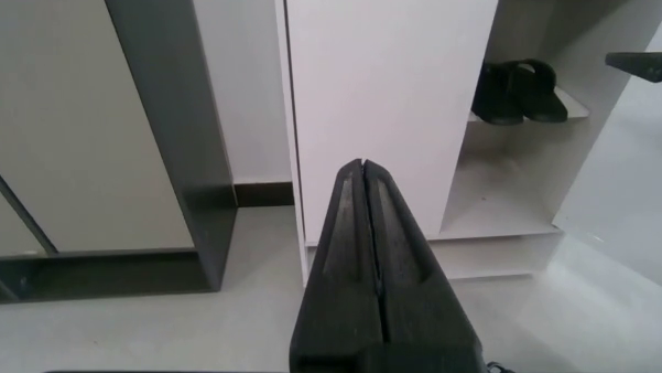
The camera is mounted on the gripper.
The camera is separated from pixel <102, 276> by 22.6 in.
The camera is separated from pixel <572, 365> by 19.3 in.
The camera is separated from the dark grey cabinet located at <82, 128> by 14.9 in.
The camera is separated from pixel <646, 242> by 17.1 in.
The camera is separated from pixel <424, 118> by 15.6 in.
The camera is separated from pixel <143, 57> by 14.0 in.
